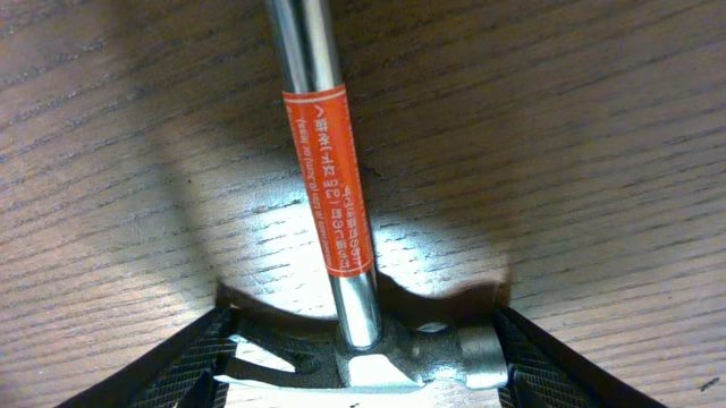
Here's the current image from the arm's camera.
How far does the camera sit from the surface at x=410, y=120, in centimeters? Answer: About 7 centimeters.
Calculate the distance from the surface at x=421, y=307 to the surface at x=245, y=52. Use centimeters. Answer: About 7 centimeters.
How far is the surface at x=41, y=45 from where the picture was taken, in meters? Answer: About 0.06 meters.
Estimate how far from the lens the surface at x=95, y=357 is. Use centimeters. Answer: About 11 centimeters.
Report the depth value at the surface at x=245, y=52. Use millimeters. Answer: About 63 millimeters.
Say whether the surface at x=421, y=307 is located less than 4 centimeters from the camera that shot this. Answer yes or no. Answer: No.
